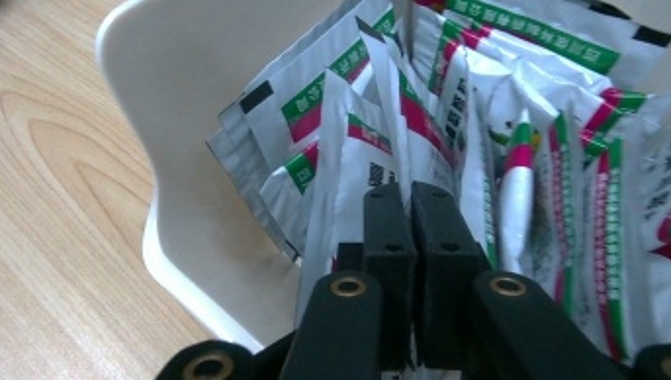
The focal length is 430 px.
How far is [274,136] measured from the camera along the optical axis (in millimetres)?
121

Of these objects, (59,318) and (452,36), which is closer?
(452,36)

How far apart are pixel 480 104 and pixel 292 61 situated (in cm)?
5.9

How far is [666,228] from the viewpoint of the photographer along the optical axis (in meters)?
0.11

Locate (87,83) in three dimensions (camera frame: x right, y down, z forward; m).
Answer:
(-0.130, -0.056, 0.232)

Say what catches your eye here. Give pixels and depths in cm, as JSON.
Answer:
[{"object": "box", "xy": [190, 114], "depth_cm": 11.0}]

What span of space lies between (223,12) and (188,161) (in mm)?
40

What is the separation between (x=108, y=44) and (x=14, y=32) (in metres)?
0.23

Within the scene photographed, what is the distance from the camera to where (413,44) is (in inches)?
6.01

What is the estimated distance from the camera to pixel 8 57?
0.794ft

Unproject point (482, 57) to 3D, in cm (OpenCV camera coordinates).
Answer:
(4.6, -4.1, 13.1)

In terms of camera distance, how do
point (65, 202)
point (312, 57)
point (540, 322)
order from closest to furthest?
point (540, 322), point (312, 57), point (65, 202)

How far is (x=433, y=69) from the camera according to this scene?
14.0cm

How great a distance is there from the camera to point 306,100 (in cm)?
12.3

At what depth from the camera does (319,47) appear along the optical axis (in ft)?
0.40

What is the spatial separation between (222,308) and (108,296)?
7.6cm

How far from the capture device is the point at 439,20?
0.14 m

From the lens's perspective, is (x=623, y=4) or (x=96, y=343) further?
(x=96, y=343)
